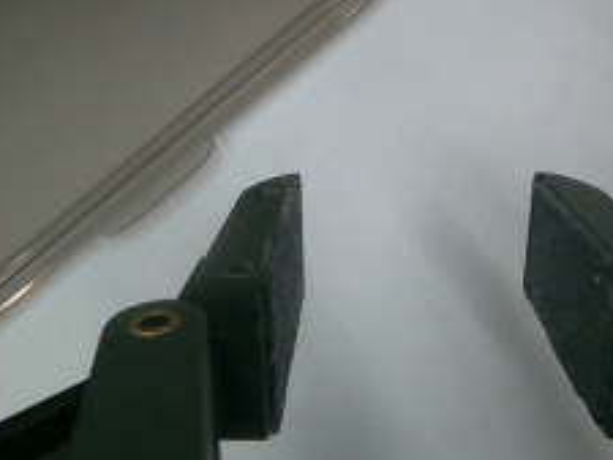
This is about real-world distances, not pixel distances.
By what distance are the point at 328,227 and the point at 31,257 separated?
95mm

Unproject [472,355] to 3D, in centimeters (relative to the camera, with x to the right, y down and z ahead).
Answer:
(3.8, 2.9, 13.5)

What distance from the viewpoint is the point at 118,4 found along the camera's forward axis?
22.0 centimetres

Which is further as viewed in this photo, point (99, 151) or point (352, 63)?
point (99, 151)

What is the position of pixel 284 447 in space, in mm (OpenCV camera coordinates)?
(-5, 51, 145)

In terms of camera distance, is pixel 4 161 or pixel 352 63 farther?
pixel 4 161

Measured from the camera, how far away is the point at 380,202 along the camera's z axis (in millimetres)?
157

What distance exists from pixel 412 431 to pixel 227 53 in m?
0.128

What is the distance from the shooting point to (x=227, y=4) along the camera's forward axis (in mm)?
200

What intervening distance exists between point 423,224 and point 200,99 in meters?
0.084

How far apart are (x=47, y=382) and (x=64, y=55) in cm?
11.6

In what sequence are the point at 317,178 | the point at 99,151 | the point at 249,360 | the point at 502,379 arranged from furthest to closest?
the point at 99,151, the point at 317,178, the point at 502,379, the point at 249,360

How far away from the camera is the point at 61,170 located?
0.657 ft

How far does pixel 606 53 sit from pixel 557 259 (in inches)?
3.47

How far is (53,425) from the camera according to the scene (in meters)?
0.068

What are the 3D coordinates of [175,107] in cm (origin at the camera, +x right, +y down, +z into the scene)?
(-4.1, -3.9, 19.2)

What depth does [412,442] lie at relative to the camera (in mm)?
134

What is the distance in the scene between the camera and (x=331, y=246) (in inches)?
6.21

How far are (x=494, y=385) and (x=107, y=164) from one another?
0.134 meters

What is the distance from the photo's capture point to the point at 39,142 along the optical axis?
20.9 cm

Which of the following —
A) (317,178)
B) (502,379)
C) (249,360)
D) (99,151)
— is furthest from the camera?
(99,151)

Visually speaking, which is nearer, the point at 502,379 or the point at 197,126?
the point at 502,379

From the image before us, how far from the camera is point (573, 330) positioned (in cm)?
8.2
